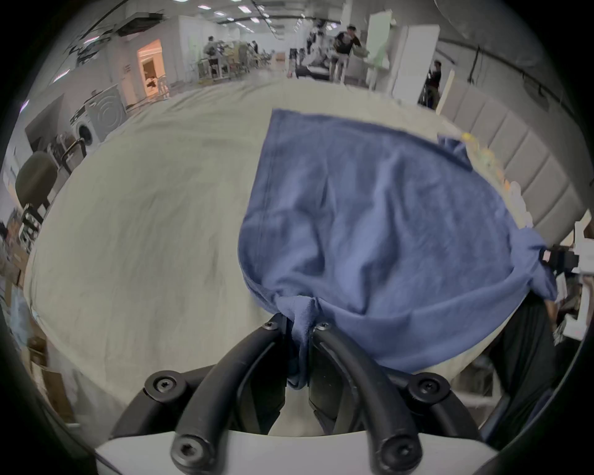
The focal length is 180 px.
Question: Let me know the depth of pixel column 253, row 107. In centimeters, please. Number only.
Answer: 29.9

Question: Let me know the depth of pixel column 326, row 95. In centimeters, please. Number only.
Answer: 40.9

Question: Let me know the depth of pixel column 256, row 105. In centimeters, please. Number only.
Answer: 30.9

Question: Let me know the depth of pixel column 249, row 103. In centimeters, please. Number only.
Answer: 31.7

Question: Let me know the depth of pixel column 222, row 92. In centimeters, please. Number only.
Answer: 39.4

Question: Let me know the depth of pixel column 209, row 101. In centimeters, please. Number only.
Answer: 33.8

